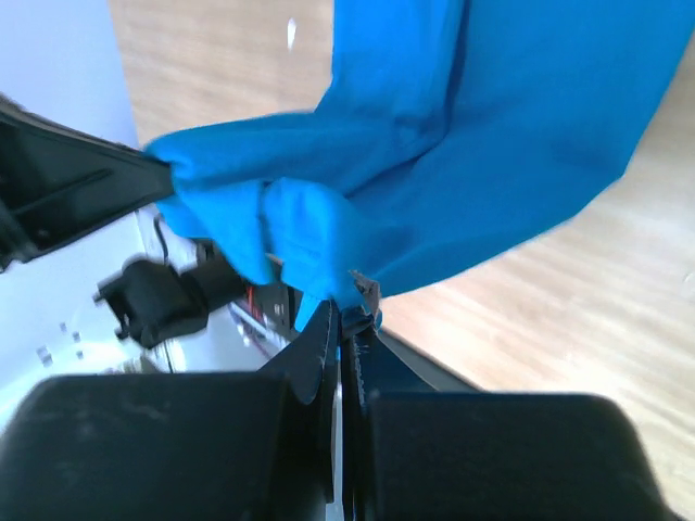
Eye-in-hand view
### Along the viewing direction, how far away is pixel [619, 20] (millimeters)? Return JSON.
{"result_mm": 178}

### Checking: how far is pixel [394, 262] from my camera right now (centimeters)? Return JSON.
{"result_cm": 17.4}

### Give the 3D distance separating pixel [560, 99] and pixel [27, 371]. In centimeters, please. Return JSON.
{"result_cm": 79.8}

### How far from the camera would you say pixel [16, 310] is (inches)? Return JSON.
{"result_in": 24.6}

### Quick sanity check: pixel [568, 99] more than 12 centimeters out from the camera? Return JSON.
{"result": true}

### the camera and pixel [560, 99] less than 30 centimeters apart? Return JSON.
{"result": true}

